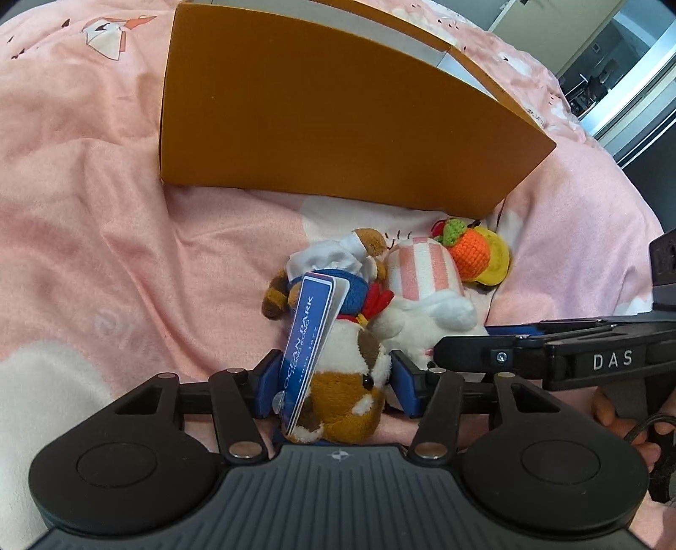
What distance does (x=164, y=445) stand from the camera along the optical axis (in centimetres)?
5.5

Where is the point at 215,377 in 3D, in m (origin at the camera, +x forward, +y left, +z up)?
(0.092, 0.040, -0.030)

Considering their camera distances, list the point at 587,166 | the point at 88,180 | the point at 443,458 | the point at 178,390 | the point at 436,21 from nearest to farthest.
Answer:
the point at 443,458 → the point at 178,390 → the point at 88,180 → the point at 587,166 → the point at 436,21

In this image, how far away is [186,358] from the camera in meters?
0.149

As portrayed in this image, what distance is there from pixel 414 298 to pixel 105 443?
16.1 cm

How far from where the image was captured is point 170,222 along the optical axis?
0.171m

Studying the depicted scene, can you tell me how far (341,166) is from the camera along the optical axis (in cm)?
19.7

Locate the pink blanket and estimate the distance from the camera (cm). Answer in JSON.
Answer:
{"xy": [106, 211], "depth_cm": 13.6}

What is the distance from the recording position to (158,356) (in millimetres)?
126

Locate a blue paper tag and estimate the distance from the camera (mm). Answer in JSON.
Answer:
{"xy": [306, 338], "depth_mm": 120}

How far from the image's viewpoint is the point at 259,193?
201mm

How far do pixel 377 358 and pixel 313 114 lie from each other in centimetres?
13.1

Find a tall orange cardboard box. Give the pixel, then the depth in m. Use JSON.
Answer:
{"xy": [329, 105], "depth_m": 0.153}

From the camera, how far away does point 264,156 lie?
17.5 cm

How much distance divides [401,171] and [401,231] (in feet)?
0.163

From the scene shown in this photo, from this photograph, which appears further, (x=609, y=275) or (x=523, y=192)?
(x=523, y=192)

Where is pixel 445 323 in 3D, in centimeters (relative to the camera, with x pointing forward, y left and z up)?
(16.6, -5.8, -2.2)

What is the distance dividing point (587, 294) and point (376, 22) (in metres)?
0.359

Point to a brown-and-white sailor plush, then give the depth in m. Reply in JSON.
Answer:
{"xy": [346, 393], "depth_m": 0.122}

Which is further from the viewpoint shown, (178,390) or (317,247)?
(317,247)

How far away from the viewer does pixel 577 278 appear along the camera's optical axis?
0.782 feet
